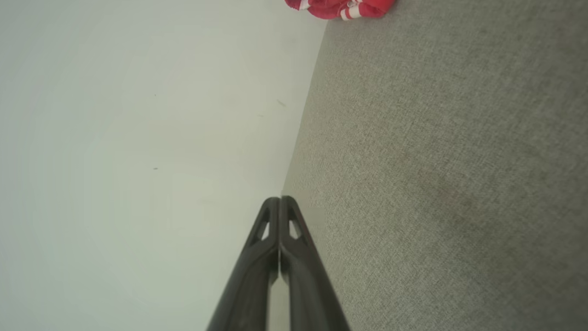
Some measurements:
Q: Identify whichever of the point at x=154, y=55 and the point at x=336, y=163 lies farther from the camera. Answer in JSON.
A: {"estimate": "point at x=154, y=55"}
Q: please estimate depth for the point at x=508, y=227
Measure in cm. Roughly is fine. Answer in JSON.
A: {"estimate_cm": 11}
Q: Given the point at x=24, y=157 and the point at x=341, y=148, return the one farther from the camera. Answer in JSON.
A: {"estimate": "point at x=24, y=157"}
